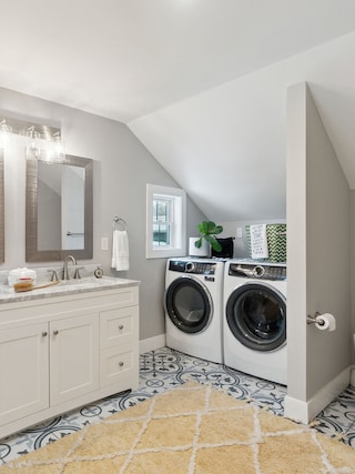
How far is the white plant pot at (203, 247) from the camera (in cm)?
346.5
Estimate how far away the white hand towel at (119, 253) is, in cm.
301.0
